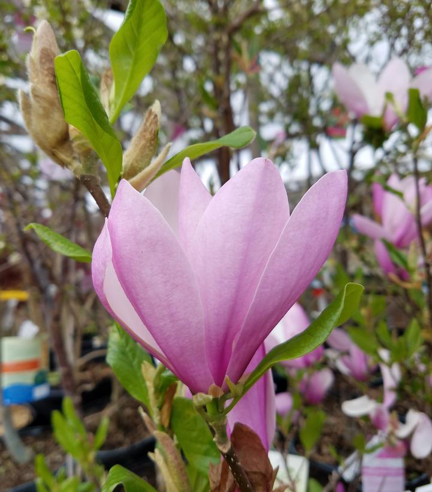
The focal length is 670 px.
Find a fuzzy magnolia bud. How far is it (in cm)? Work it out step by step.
Pixel: (45, 99)
Opposite edges: (39, 24), (53, 159)
Span in the image = √((53 − 39)² + (159 − 24)²) = 136 px
Physical span ≈ 5.7 cm
Depth = focal length × physical span ÷ span in the image = 670 × 5.7 ÷ 136 = 28.1 cm
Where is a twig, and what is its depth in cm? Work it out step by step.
Pixel: (236, 469)
Opposite edges: (229, 441), (248, 491)
Span in the image = √((248 − 229)² + (491 − 441)²) = 53 px
Physical span ≈ 2.0 cm
Depth = focal length × physical span ÷ span in the image = 670 × 2.0 ÷ 53 = 25.3 cm
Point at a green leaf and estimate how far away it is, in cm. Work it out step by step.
Pixel: (88, 112)
Opposite edges: (60, 54), (113, 195)
Span in the image = √((113 − 60)² + (195 − 54)²) = 151 px
Physical span ≈ 5.7 cm
Depth = focal length × physical span ÷ span in the image = 670 × 5.7 ÷ 151 = 25.3 cm
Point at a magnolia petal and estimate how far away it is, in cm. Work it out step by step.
Pixel: (236, 253)
Opposite edges: (214, 381), (257, 160)
Span in the image = √((257 − 214)² + (381 − 160)²) = 225 px
Physical span ≈ 8.0 cm
Depth = focal length × physical span ÷ span in the image = 670 × 8.0 ÷ 225 = 23.8 cm
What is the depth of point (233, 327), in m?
0.245
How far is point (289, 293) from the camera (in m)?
0.238
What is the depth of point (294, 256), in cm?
23.1
